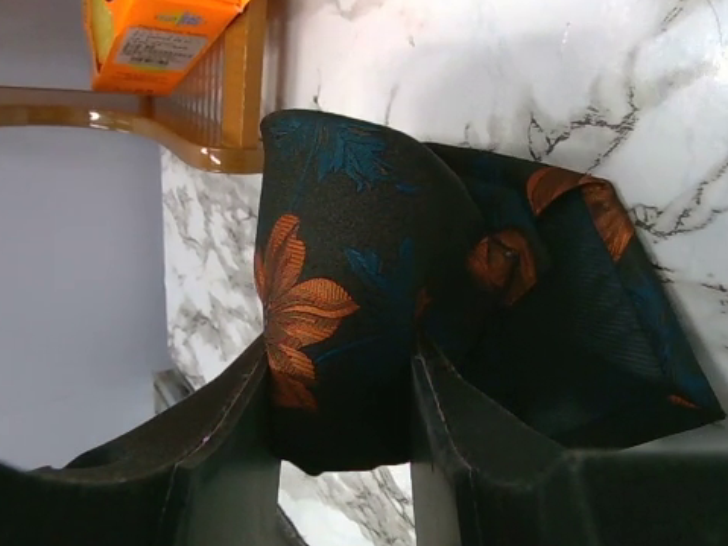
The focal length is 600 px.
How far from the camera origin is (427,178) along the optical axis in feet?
0.405

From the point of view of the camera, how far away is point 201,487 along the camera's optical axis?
2.84 inches

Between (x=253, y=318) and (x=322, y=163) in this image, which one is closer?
(x=322, y=163)

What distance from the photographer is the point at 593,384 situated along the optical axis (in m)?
0.139

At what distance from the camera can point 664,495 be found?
0.106ft

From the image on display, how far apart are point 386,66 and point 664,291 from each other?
0.121 metres

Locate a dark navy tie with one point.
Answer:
(382, 280)

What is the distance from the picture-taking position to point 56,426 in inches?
20.39

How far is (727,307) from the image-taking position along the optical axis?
4.65 inches

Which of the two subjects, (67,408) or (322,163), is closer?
(322,163)

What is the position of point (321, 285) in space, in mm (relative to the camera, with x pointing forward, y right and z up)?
(115, -8, -2)

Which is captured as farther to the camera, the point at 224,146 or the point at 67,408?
the point at 67,408

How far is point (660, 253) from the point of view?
129 millimetres

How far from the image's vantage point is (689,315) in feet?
0.410

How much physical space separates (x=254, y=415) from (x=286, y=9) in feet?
0.697

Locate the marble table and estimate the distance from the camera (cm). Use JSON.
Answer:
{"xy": [610, 37], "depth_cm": 13.3}

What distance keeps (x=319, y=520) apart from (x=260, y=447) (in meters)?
0.206

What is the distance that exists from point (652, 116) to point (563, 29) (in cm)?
3.3

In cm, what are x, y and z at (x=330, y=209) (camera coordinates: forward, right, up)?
(11.8, -0.7, 1.3)
